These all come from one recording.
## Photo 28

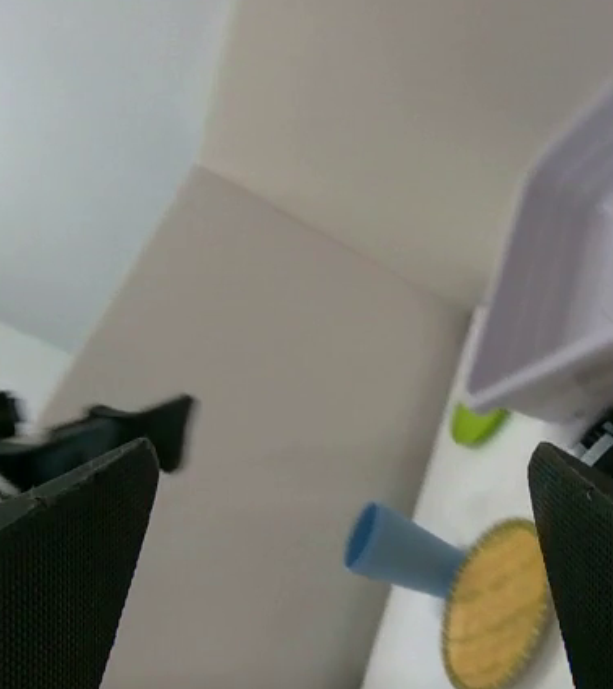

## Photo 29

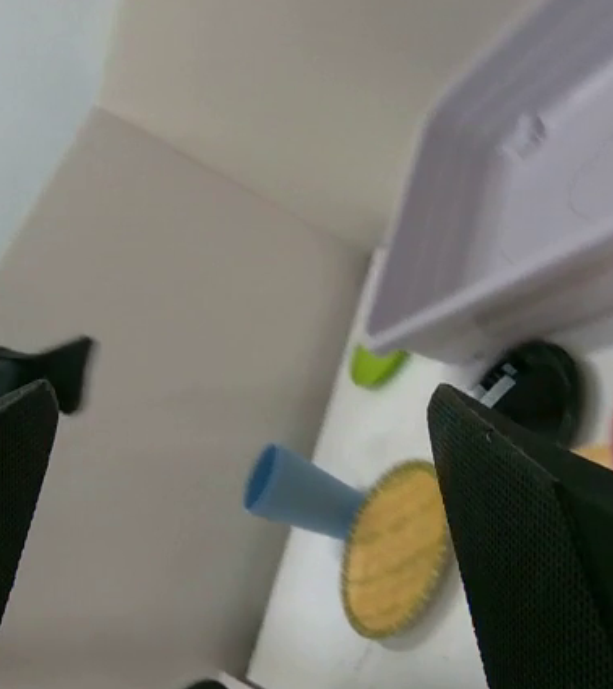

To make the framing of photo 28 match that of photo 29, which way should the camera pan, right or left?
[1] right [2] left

[1] right

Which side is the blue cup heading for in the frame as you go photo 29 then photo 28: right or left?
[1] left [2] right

[2] right

